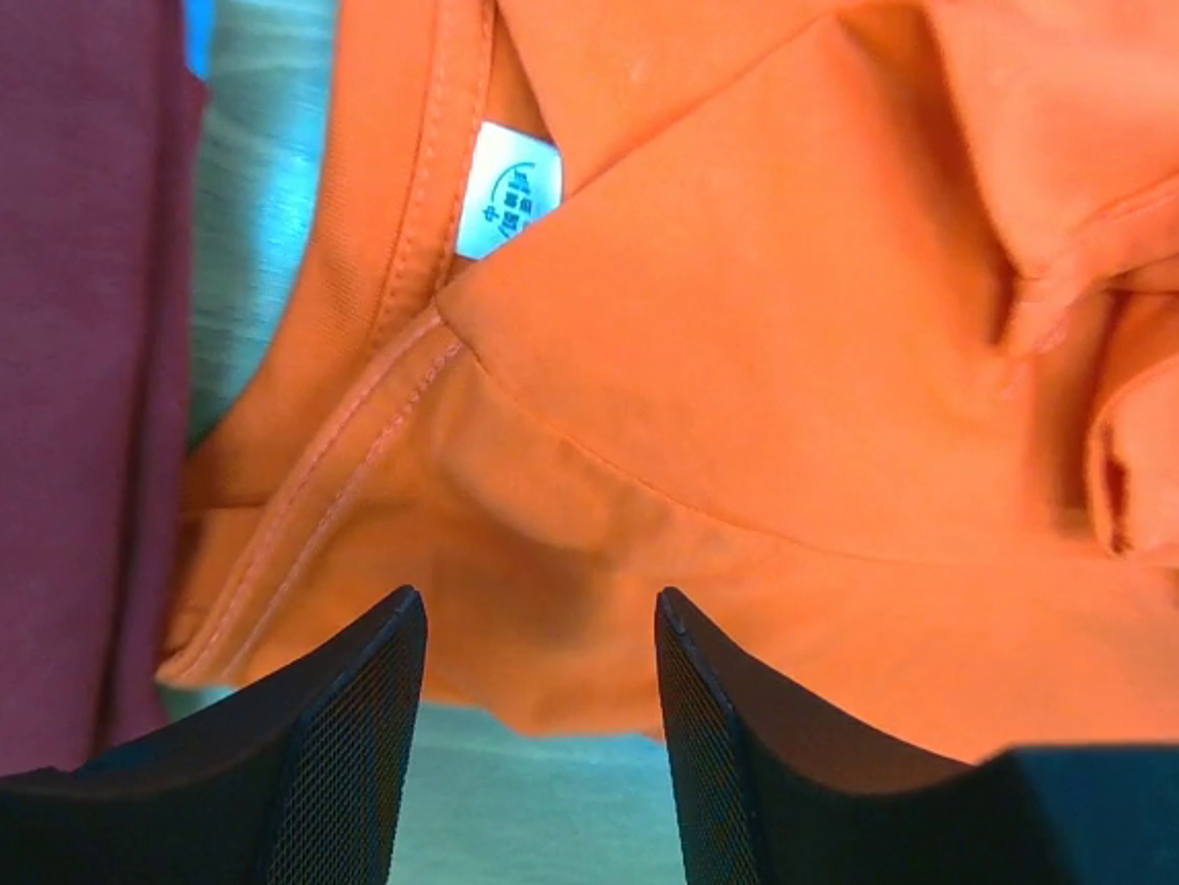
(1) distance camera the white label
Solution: Depth: 15.6 cm.
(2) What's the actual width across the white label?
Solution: Somewhere near 1.7 cm.
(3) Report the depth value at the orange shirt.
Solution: 16.5 cm.
